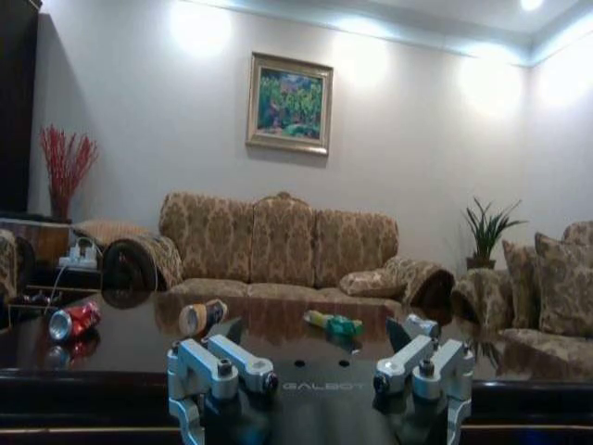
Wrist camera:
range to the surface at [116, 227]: 2.26 m.
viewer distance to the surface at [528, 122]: 3.24 m.
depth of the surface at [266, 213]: 2.59 m.
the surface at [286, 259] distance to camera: 2.52 m.
